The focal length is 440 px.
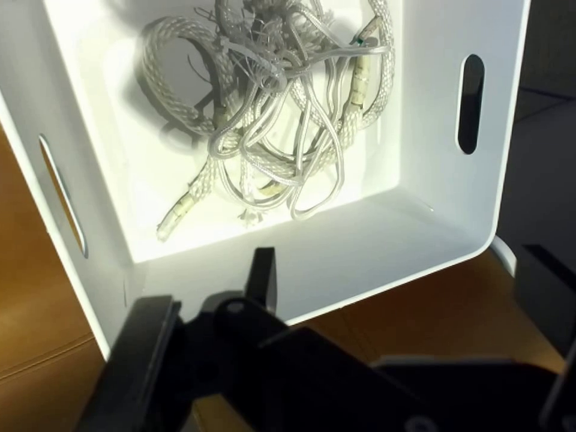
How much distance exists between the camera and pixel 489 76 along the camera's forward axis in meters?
0.392

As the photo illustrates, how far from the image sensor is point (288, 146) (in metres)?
0.482

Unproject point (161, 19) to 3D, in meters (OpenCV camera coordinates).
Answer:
(-0.113, -0.176, 0.403)

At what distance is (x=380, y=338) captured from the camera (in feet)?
1.524

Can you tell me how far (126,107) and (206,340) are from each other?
0.363 m

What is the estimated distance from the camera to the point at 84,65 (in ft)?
1.307

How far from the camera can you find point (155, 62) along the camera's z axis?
0.411 m

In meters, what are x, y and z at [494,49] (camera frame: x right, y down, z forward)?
(0.183, -0.148, 0.379)

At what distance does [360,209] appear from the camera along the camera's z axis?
52.9cm

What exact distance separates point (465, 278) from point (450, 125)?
0.564 feet

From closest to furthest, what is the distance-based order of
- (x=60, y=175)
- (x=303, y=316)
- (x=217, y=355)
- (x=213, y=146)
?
(x=217, y=355)
(x=60, y=175)
(x=303, y=316)
(x=213, y=146)

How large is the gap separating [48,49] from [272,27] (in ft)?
0.626

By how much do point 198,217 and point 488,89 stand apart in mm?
319

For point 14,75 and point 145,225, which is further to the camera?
point 145,225

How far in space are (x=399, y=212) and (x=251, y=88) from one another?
0.219 metres

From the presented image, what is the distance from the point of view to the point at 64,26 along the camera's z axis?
1.259 ft

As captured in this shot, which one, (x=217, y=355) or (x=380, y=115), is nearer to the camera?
(x=217, y=355)

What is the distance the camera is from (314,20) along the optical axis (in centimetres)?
41.4

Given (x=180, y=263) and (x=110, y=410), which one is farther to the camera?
(x=180, y=263)

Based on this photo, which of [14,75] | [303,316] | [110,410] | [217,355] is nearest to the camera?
[110,410]

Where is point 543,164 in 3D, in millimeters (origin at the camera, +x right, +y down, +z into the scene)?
(614, -125, 1016)

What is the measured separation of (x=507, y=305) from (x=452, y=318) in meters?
0.059

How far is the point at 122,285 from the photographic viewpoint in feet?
1.345
